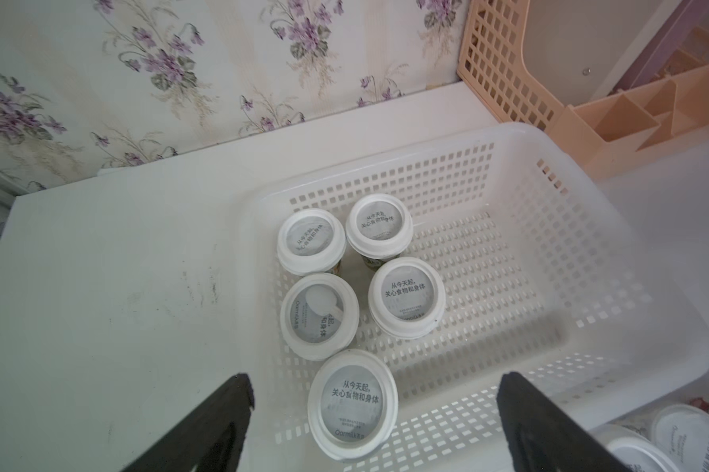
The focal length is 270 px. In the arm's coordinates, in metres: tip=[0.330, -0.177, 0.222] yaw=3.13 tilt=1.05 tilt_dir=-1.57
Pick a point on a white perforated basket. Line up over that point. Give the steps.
White perforated basket: pixel (536, 289)
Where the gripper would land: (380, 404)
Gap right in the picture ~ 0.191 m
Gap up in the picture ~ 0.115 m
Picture right, in the arm's axes = (cos(yaw), sin(yaw)) = (cos(3.13), sin(3.13)) = (-1.000, 0.012)
Picture up, in the arm's axes = (-sin(yaw), cos(yaw)) = (-0.012, -1.000)
Move = gap right * picture right + gap up * picture up = 0.191 * (-1.000, 0.012) + 0.115 * (-0.012, -1.000) = (-0.192, -0.113) m
Target = tip + move = (0.330, -0.177) + (-0.192, -0.113) = (0.138, -0.290) m
Distance to move = sqrt((-0.192)**2 + (-0.113)**2) = 0.223 m
Already lined up (within 0.02 m)? 0.223 >= 0.02, so no
